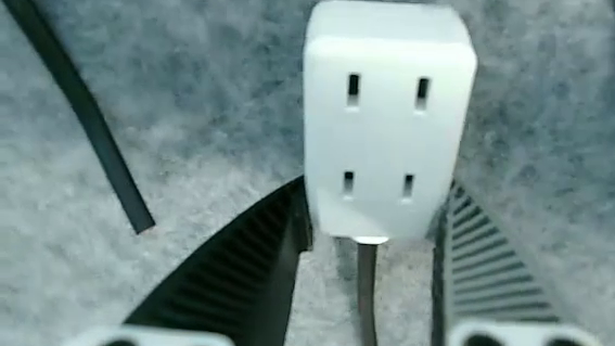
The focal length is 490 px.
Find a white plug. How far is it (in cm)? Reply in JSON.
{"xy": [388, 66], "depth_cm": 9.9}
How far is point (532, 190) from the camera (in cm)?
14.6
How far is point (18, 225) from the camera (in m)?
0.164
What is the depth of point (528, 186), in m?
0.145
